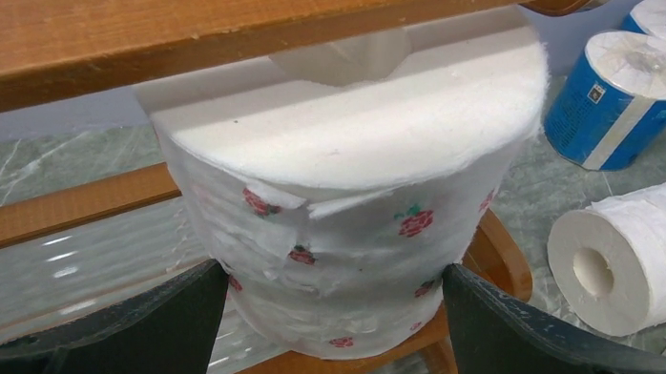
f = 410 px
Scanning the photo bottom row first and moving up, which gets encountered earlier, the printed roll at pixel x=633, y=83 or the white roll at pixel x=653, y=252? the white roll
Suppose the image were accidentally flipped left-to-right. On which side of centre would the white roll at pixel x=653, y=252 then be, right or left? left
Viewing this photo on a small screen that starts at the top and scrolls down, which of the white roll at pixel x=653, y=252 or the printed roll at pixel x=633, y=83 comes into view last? the white roll
